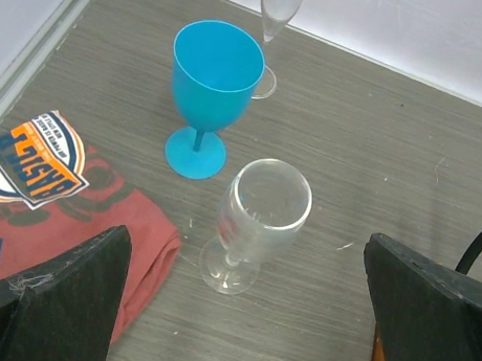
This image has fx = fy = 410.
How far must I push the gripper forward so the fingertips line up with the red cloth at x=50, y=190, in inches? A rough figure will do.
Still 7 in.

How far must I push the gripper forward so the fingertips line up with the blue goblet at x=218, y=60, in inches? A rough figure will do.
Still 11 in.

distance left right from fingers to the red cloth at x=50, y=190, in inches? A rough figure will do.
It comes to 8 in to the left.

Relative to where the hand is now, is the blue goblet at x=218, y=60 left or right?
I'd say left.

